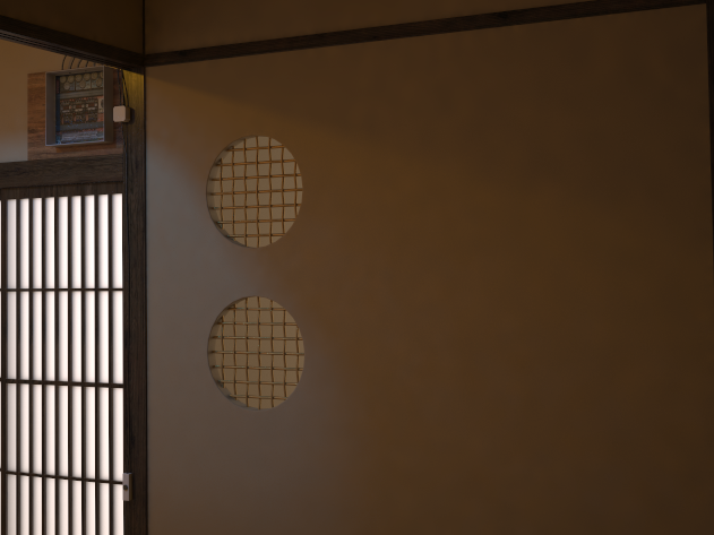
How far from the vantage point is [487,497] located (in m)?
3.33

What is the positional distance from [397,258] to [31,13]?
4.92 ft

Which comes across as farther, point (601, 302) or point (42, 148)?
point (42, 148)

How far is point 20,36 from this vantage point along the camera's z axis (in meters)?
3.43

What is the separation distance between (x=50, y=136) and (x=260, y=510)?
5.67 feet

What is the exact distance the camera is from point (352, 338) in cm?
356

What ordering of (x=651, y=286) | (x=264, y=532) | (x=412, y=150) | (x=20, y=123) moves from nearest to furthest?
(x=651, y=286), (x=412, y=150), (x=264, y=532), (x=20, y=123)

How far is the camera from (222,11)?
3.80m

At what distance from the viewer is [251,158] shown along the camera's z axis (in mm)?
4791

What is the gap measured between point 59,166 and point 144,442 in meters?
1.17

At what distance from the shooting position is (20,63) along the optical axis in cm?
427

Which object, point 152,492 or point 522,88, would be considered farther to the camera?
point 152,492

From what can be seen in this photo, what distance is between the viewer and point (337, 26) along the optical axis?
3574 millimetres

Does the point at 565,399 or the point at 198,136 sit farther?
the point at 198,136

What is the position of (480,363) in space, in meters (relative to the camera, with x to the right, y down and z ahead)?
(0.41, 0.32, 3.34)

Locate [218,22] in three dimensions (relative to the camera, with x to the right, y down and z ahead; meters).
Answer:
(-0.52, -0.93, 3.81)

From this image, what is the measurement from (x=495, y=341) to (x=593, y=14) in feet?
3.64

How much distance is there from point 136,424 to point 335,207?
3.94 ft

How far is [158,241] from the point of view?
155 inches

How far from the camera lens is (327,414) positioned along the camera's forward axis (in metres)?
3.61

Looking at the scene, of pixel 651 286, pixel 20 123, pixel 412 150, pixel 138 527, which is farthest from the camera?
pixel 20 123

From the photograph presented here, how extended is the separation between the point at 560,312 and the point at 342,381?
84cm

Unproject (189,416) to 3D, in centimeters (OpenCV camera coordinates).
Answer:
(-63, 56, 389)
